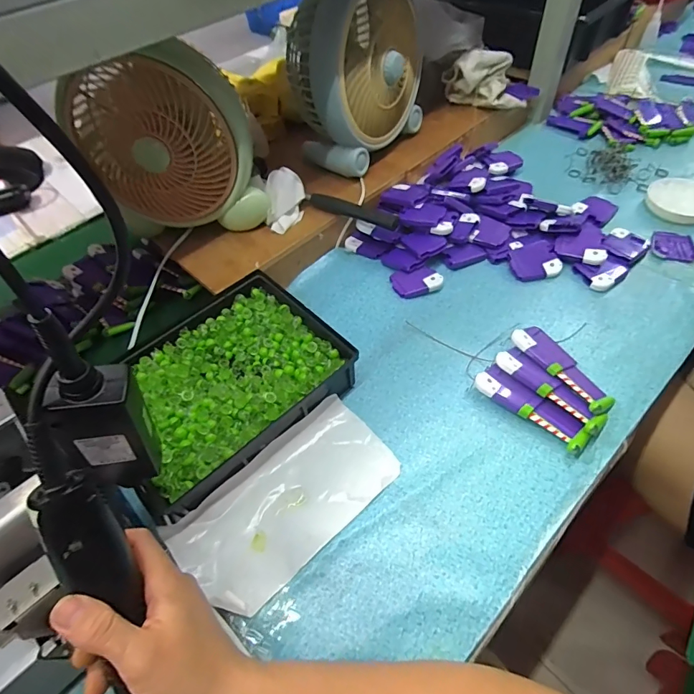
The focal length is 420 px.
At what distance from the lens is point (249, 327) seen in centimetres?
51.5

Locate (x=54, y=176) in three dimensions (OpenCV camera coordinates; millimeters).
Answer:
(-635, -369, 902)

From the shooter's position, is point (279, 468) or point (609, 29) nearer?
point (279, 468)

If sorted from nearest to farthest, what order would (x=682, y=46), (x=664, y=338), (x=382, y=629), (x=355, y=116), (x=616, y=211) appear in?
(x=382, y=629) → (x=664, y=338) → (x=355, y=116) → (x=616, y=211) → (x=682, y=46)

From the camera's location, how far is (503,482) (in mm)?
409

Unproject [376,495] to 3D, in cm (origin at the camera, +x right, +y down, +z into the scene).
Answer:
(2.9, 14.6, 40.9)

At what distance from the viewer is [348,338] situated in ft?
1.743

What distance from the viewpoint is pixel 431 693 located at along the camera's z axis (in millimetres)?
268

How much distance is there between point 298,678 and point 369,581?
12.1 centimetres

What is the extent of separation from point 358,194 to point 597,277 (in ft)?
1.145

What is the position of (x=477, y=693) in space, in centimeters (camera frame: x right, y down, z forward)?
(8.6, 22.8, 27.4)

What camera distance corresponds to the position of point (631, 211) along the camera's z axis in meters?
0.646

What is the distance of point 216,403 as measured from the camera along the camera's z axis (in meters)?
0.450

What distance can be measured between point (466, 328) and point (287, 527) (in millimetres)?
313

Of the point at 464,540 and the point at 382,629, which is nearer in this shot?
the point at 382,629

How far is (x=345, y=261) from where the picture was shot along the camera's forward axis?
619mm

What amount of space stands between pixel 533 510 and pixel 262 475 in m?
0.265

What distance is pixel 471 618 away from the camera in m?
0.346

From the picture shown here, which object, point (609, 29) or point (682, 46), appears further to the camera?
point (682, 46)

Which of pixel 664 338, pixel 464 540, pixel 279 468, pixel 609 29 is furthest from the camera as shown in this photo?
pixel 609 29

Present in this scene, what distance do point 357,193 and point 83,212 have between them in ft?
1.759

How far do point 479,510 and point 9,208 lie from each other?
3.198 ft

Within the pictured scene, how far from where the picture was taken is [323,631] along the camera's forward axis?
0.348m
